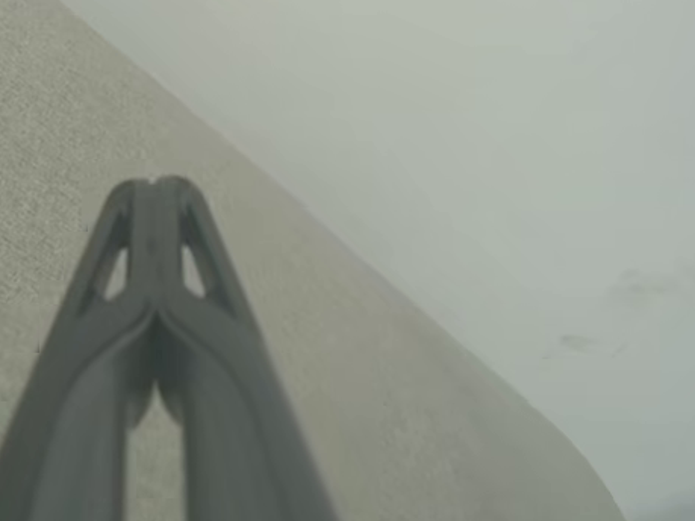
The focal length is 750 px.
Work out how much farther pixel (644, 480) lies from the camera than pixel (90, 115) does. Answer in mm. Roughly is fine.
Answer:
882
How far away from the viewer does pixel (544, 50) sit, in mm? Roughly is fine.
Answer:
705
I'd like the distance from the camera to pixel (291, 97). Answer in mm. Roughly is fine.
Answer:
695
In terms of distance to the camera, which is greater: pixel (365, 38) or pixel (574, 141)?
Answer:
pixel (574, 141)
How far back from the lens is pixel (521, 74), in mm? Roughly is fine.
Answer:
717
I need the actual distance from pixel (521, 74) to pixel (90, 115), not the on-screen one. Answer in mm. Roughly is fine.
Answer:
484
